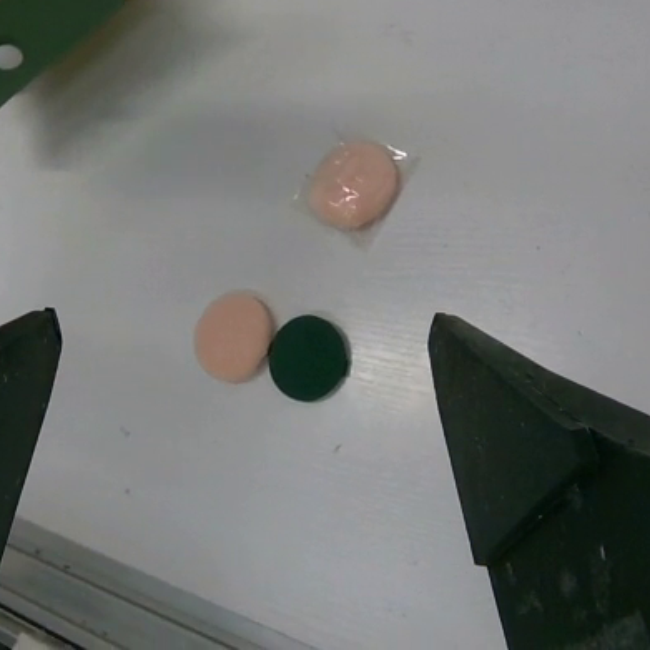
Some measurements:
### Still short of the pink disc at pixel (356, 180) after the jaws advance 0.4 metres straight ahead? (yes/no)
No.

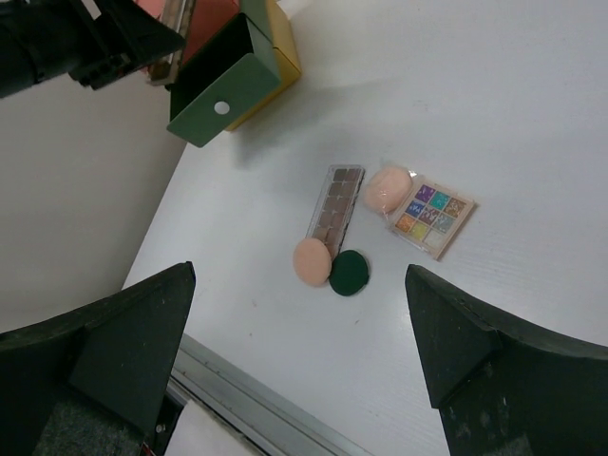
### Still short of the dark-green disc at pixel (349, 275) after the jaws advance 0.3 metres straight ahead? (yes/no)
No.

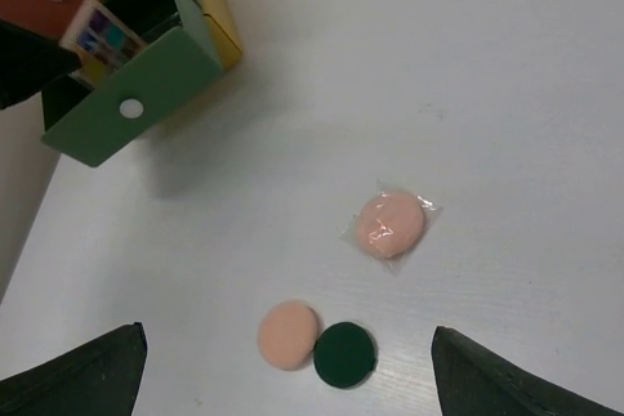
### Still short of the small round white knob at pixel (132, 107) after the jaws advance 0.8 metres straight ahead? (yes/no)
No.

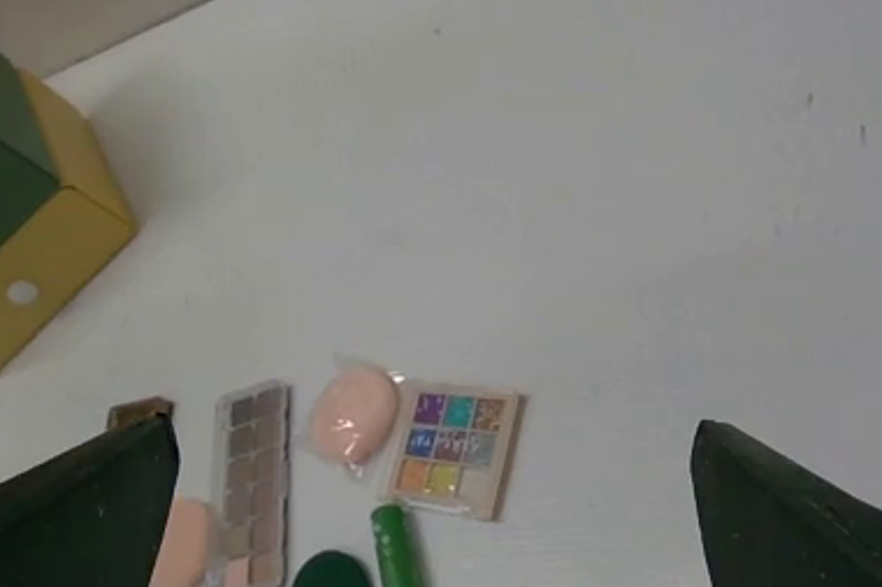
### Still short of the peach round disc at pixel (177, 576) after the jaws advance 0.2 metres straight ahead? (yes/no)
No.

